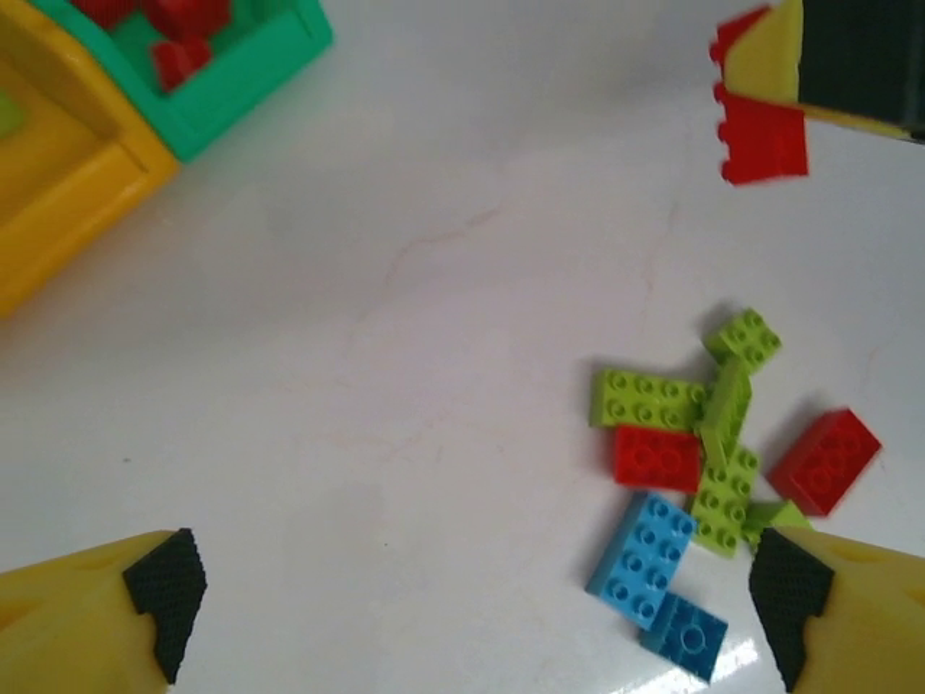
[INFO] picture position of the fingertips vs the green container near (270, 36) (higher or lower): lower
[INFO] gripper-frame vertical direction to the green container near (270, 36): up
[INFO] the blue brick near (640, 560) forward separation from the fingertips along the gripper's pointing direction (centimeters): 14.8
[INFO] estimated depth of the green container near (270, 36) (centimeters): 30.9
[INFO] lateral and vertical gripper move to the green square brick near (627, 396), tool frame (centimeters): right 9.0, down 9.2
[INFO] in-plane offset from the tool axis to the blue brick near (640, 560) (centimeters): right 8.9, down 15.5
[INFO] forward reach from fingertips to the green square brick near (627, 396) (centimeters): 20.8
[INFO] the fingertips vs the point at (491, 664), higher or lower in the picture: higher
